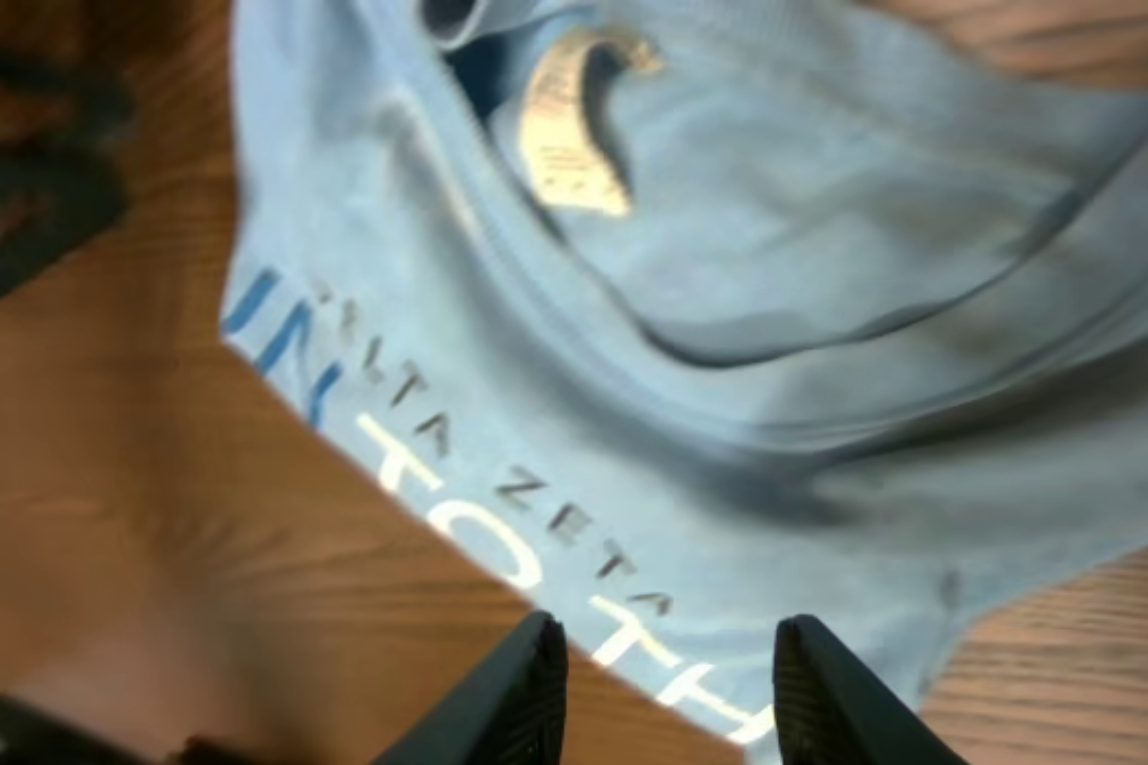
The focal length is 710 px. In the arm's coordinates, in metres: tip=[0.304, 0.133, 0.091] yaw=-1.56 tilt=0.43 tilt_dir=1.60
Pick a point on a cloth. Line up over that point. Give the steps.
Cloth: pixel (792, 320)
Going straight down, the gripper lands at: (831, 385)
Gap right in the image ~ -0.012 m
Gap up in the image ~ 0.014 m
Image right, in the arm's axes = (cos(yaw), sin(yaw)) = (cos(-1.56), sin(-1.56)) = (0.011, -1.000)
Image up, in the arm's axes = (-sin(yaw), cos(yaw)) = (1.000, 0.011)
Move = gap right * image right + gap up * image up = -0.012 * (0.011, -1.000) + 0.014 * (1.000, 0.011) = (0.014, 0.012) m
Goal = tip + move = (0.304, 0.133) + (0.014, 0.012) = (0.318, 0.145) m
Distance to move = sqrt(0.014**2 + 0.012**2) = 0.018 m
Lined up before moving (within 0.02 m)? 0.018 < 0.02, so yes
